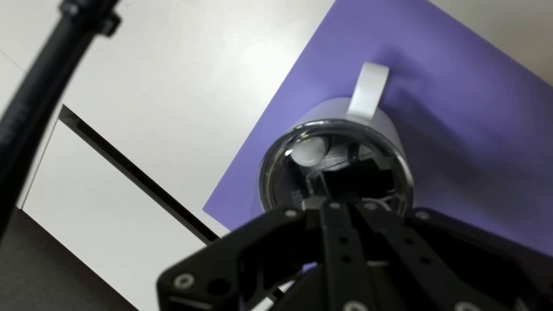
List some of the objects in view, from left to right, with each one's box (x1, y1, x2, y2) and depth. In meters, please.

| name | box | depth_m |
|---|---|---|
| purple mat | [204, 0, 553, 254] | 0.233 |
| white mug | [291, 62, 404, 167] | 0.171 |

